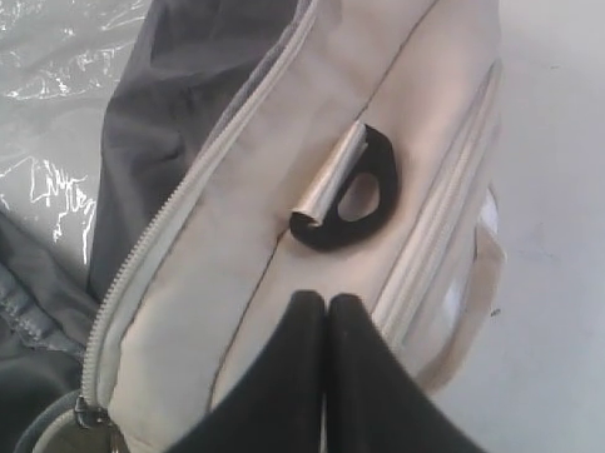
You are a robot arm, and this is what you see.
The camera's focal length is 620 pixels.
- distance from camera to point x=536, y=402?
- 36.4 centimetres.
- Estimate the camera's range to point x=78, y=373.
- 21.5 centimetres.
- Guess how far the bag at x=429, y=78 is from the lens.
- 22.6 centimetres.
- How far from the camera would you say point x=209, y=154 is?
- 20.5 centimetres.
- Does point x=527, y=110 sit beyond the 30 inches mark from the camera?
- No.
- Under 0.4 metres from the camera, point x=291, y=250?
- Yes.
